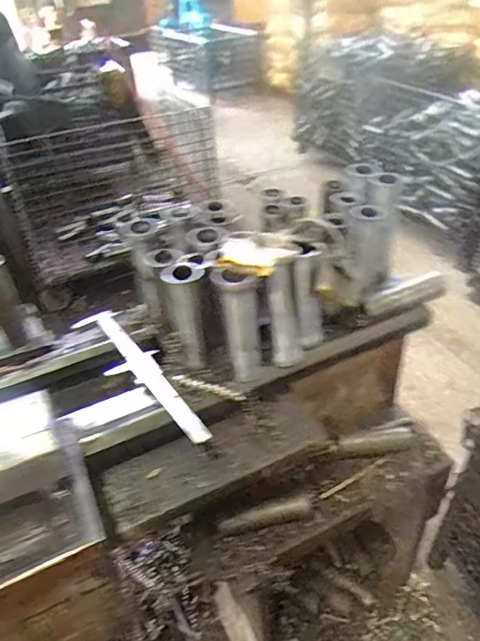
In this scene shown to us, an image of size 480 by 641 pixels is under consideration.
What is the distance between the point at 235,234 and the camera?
0.81m

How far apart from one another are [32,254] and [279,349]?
1859mm

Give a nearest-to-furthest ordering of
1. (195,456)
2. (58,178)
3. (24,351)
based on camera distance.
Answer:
(195,456)
(24,351)
(58,178)

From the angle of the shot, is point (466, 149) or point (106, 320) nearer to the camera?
point (106, 320)

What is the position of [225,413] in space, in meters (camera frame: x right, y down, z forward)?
(-0.024, 0.154, 0.809)

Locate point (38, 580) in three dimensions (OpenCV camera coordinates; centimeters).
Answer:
(-22.9, 29.5, 55.6)

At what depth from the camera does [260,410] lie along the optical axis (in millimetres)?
829

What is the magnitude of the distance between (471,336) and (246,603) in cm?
141.8

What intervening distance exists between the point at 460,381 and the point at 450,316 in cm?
34.3

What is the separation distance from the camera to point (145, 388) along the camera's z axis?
793 mm

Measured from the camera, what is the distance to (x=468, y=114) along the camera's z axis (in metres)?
2.31

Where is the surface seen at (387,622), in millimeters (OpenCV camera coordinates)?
(375, 766, 1246)

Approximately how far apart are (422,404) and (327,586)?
842mm

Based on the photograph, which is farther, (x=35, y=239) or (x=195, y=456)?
(x=35, y=239)

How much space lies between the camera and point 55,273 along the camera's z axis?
2331 mm

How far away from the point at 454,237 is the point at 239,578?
2.18 m

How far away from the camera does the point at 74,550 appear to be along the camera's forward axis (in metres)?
0.56

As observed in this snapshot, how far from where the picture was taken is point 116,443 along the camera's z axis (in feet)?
2.38

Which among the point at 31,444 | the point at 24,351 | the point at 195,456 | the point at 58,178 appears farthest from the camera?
the point at 58,178

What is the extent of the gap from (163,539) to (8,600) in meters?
0.95

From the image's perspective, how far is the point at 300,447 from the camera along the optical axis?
2.641ft

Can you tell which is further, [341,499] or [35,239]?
[35,239]

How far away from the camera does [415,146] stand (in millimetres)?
2478
